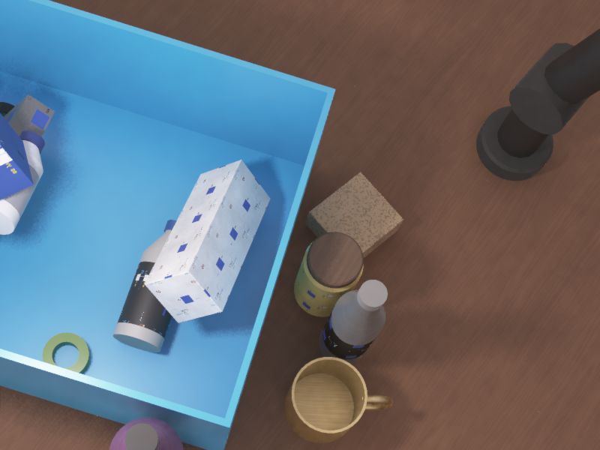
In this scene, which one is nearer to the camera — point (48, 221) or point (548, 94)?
point (548, 94)

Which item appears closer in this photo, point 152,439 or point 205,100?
point 152,439

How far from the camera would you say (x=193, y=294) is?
3.785 feet

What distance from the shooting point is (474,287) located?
1.340m

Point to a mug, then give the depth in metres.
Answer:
[328,400], 1.267 metres

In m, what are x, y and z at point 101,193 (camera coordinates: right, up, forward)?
(-0.257, 0.040, 1.327)

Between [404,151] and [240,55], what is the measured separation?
26.3 cm

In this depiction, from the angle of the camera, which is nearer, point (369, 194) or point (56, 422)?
point (56, 422)

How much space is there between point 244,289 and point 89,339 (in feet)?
0.664

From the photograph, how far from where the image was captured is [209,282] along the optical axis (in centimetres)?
115.6

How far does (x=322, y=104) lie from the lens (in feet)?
3.924

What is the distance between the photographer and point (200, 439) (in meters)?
1.173

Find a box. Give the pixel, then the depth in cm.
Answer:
(208,243), 117.3 cm

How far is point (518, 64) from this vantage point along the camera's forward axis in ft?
4.787

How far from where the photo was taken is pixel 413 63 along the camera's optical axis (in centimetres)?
144.2

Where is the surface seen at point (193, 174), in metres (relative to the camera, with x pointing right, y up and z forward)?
(-0.141, 0.067, 1.349)

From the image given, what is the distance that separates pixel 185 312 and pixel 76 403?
6.64 inches

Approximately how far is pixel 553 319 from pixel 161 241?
516 mm

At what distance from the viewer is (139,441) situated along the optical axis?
93.7 centimetres
